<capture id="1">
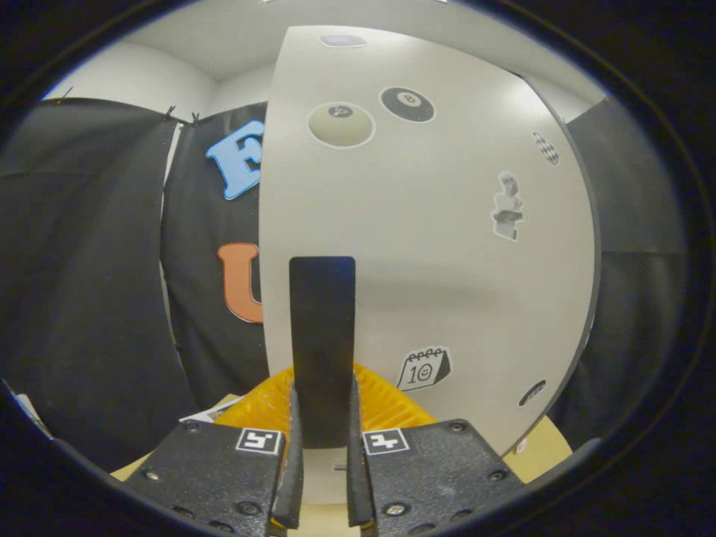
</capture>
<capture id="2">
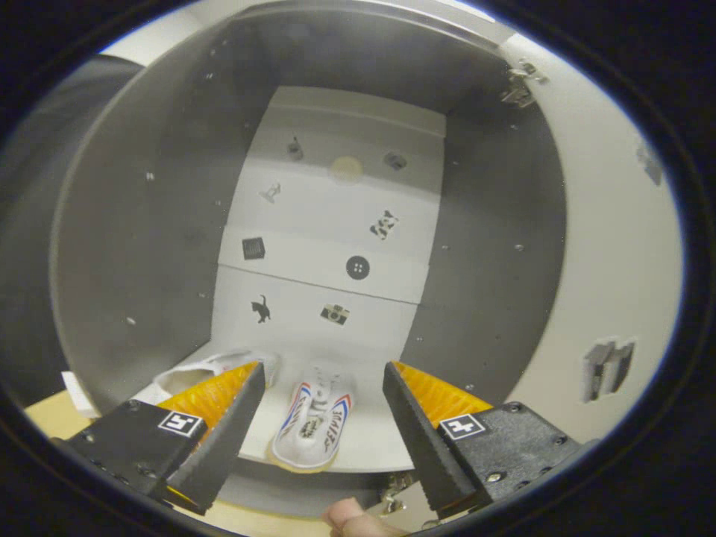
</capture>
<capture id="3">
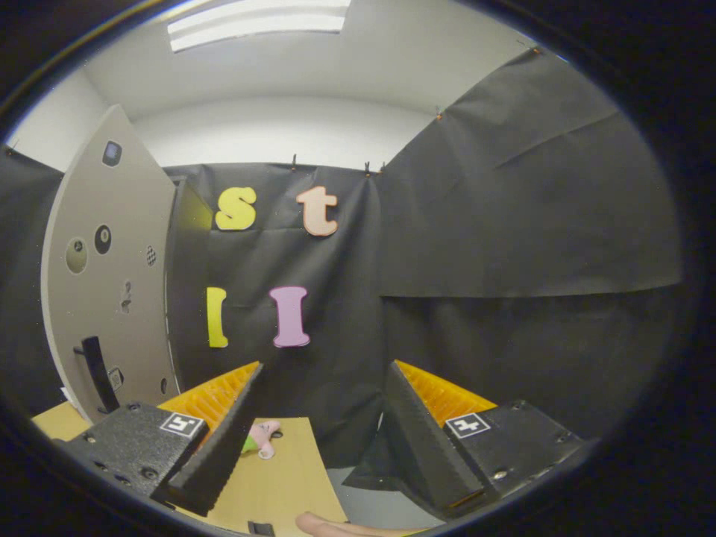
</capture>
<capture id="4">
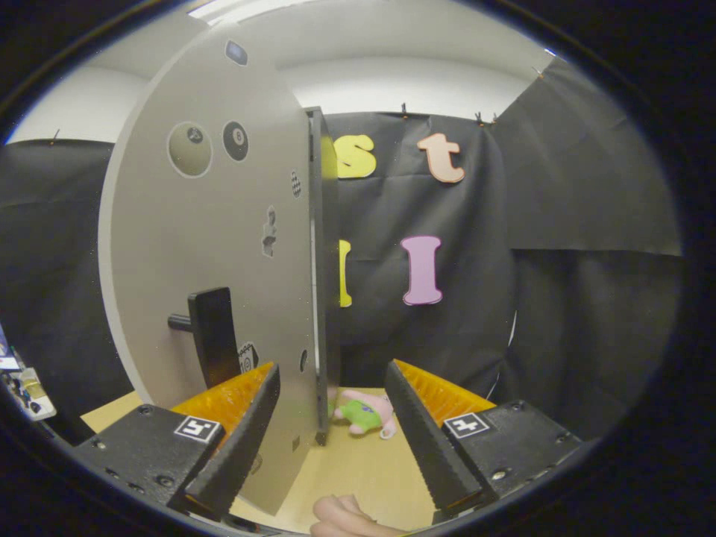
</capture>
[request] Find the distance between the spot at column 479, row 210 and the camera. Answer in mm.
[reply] 927
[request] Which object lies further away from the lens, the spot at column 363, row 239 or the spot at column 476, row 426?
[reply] spot at column 363, row 239
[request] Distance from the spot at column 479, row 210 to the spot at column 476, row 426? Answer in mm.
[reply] 1039
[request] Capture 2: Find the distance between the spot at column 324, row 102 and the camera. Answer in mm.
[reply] 367
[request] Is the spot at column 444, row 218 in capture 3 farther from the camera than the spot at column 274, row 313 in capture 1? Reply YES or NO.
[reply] YES
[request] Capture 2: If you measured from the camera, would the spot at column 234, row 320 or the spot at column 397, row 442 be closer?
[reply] spot at column 397, row 442
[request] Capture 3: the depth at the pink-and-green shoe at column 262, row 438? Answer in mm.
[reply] 561
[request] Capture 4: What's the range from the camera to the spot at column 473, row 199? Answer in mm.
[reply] 924
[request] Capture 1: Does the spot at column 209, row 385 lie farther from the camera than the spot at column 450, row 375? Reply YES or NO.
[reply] YES
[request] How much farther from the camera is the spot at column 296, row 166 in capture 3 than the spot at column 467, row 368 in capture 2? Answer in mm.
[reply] 962
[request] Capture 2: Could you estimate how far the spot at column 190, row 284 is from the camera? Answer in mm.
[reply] 276
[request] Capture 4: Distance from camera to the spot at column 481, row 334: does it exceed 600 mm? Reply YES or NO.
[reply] YES
